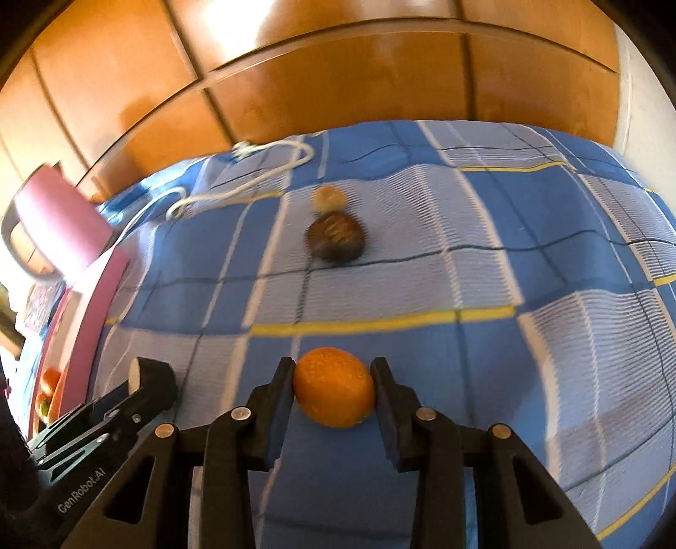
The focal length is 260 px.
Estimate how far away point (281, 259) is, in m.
0.19
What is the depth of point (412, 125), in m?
0.27
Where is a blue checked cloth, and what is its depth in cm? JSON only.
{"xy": [512, 283], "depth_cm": 12.9}
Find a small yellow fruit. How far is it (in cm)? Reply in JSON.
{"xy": [327, 197], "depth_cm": 19.5}
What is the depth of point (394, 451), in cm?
6.6
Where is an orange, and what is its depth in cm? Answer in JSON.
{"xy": [334, 390], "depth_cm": 9.9}
